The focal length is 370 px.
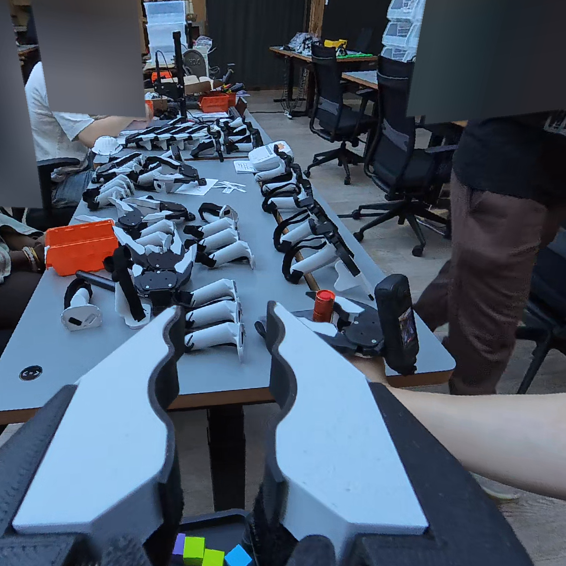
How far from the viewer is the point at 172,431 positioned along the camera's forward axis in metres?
0.07

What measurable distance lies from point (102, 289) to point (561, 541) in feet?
4.79

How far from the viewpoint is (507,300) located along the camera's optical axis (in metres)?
1.07

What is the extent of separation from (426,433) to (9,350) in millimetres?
711

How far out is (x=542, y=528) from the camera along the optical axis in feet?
3.78

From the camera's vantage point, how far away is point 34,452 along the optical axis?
0.212 feet

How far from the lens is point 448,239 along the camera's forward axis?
2.81 m

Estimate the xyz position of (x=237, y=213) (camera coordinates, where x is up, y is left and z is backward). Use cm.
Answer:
(17.5, 13.3, -103.5)

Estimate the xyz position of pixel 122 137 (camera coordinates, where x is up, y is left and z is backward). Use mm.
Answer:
(649, 753, -1755)

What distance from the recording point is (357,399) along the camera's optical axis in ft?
0.29

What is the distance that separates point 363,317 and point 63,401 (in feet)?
1.63

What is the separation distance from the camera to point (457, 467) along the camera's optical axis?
0.241ft

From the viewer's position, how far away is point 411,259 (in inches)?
100.40

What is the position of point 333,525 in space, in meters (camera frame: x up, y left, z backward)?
(-0.042, -0.008, -0.060)

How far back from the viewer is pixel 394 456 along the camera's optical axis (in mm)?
74
